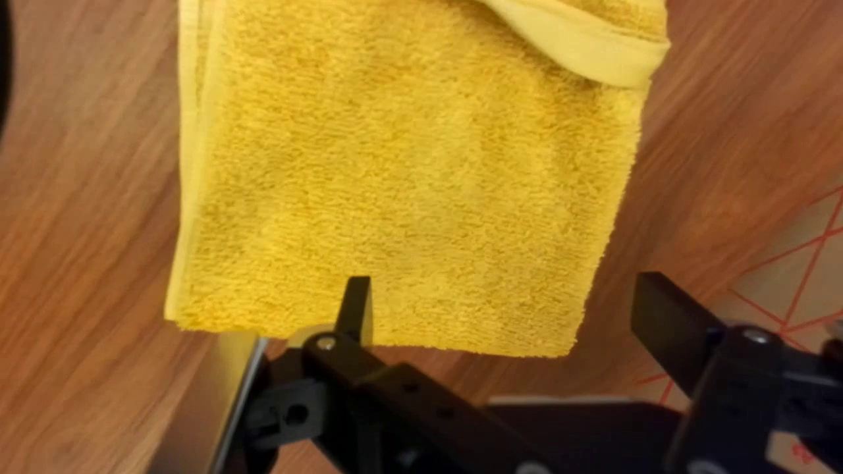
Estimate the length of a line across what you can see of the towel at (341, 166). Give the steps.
Real span ≈ 19.4 cm
Edges: (180, 159), (627, 180)
Apparent span = sqrt((627 - 180)^2 + (180 - 159)^2) = 447 px
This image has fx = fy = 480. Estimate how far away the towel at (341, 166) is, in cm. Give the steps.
Depth = focal length * real span / apparent span = 480 * 19.4 / 447 = 20.8 cm
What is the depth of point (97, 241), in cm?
21.0
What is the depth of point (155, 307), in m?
0.223
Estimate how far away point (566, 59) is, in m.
0.198
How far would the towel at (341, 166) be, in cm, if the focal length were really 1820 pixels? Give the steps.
Depth = focal length * real span / apparent span = 1820 * 19.4 / 447 = 79.0 cm
